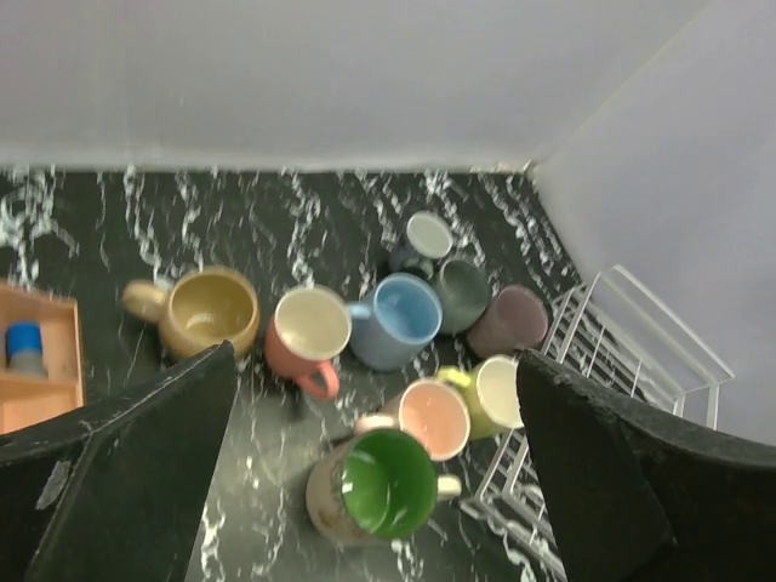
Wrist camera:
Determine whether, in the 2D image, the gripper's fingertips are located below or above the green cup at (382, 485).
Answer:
Above.
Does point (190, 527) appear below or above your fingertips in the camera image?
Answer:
Below.
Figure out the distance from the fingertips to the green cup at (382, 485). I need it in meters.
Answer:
Around 0.436 m.
